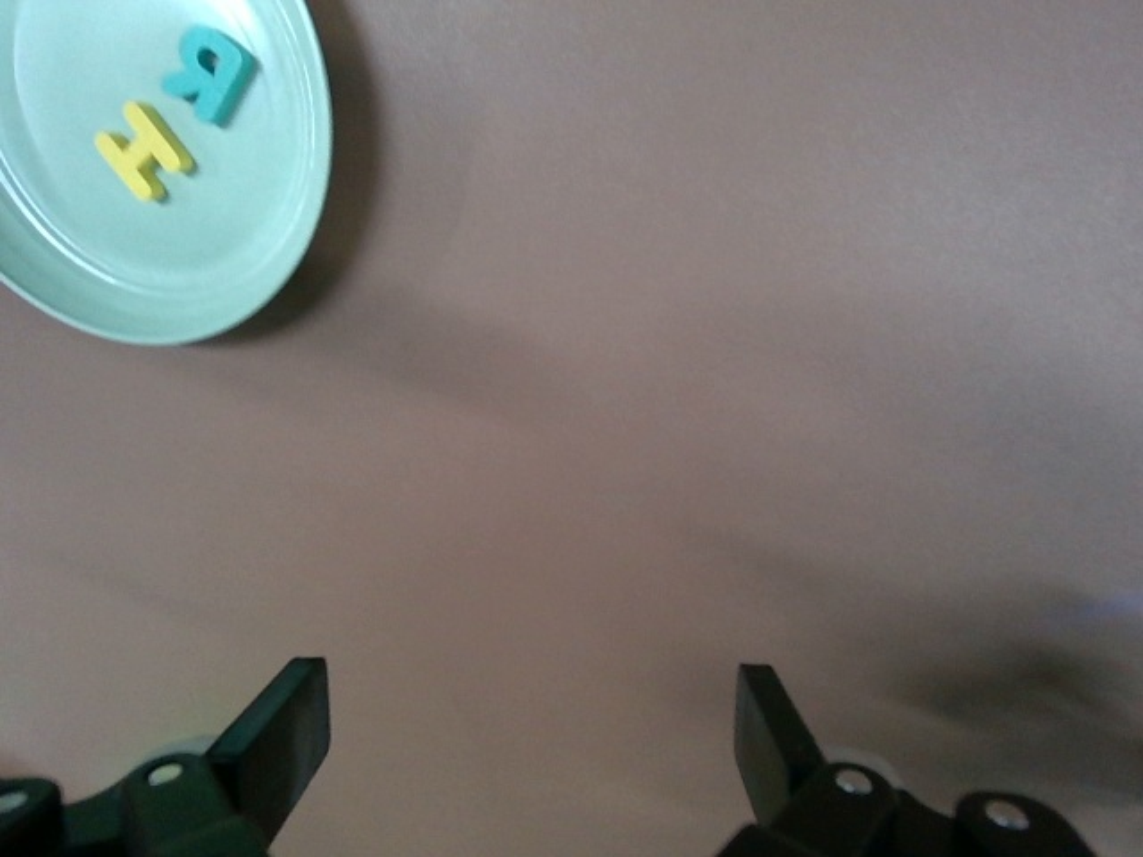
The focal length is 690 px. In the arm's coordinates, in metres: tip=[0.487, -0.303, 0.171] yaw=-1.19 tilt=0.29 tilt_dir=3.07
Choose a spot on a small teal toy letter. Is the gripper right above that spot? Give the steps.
Small teal toy letter: pixel (216, 75)
Going straight down, the gripper lands at: (602, 440)
Offset right in the picture ≈ -0.156 m
Offset up in the picture ≈ 0.160 m
Picture right, in the arm's axes = (cos(yaw), sin(yaw)) = (cos(-1.19), sin(-1.19)) = (0.372, -0.928)
Picture up, in the arm's axes = (-sin(yaw), cos(yaw)) = (0.928, 0.372)
Move = offset right × picture right + offset up × picture up = -0.156 × (0.372, -0.928) + 0.160 × (0.928, 0.372) = (0.090, 0.204) m
New position = tip + move = (0.487, -0.303) + (0.090, 0.204) = (0.577, -0.099) m
Distance to move = √(0.090² + 0.204²) = 0.223 m
Lined up (within 0.02 m)? 0.223 ≥ 0.02, so no
